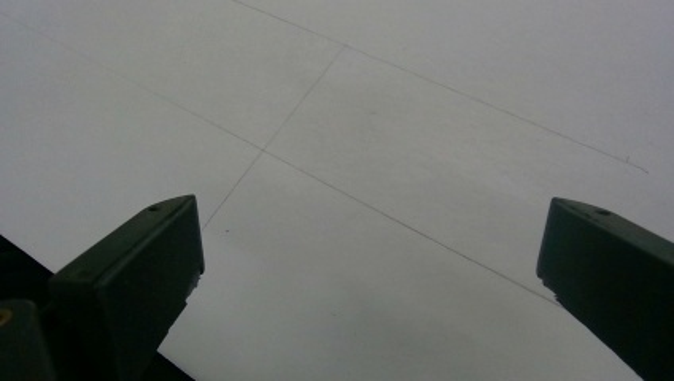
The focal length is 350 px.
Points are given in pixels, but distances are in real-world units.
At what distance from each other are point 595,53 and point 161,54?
28.4cm

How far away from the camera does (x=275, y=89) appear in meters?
0.214

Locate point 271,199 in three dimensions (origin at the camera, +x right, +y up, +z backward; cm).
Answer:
(-3.5, -0.5, -18.4)

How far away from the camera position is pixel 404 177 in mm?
188

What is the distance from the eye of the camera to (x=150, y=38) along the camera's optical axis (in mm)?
234

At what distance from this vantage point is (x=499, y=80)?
214 millimetres

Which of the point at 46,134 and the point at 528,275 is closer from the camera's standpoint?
the point at 528,275

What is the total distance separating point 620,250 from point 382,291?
10.5 cm

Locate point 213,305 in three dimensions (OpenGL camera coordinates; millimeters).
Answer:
(-57, -54, -162)

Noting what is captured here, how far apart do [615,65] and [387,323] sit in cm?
21.7

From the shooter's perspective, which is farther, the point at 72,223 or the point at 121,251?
the point at 72,223

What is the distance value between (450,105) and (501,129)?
0.032 metres

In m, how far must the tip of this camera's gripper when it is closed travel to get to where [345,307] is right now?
0.068

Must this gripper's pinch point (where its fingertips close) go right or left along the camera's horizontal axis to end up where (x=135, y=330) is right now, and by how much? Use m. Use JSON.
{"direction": "left", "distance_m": 0.045}

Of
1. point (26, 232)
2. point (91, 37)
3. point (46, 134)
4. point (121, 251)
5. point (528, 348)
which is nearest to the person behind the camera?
point (121, 251)

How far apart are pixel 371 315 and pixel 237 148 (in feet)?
0.378

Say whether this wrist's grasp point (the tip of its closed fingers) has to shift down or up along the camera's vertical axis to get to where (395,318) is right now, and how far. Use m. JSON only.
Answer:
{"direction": "down", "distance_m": 0.052}

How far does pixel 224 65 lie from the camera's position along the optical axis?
0.223 m

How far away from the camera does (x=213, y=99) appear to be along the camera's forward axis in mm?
212

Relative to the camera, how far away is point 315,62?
0.222 meters

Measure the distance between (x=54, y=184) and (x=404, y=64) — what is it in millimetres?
216

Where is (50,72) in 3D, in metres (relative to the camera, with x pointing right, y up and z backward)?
(-0.186, 0.077, -0.223)

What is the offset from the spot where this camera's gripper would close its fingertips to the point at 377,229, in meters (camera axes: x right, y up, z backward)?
(0.012, -0.014, -0.064)

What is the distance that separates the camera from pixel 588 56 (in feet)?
0.726

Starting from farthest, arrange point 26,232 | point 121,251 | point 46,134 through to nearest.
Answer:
1. point 46,134
2. point 26,232
3. point 121,251

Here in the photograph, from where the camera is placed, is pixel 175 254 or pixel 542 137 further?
pixel 542 137

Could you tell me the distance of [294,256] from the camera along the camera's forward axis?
0.561 feet
